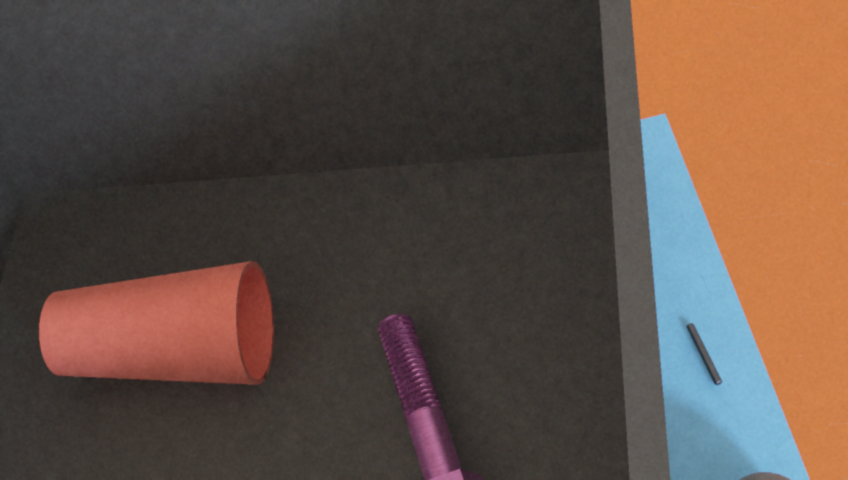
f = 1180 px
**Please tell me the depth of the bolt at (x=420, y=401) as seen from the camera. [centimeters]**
60.8

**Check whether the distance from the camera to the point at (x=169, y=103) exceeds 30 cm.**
yes

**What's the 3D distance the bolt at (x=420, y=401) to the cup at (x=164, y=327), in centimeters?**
13.9

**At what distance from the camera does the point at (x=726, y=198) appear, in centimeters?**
143.6

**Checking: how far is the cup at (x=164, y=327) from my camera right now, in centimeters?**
61.8

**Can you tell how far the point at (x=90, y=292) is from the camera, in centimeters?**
64.3

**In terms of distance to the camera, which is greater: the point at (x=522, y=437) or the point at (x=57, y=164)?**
point at (x=57, y=164)

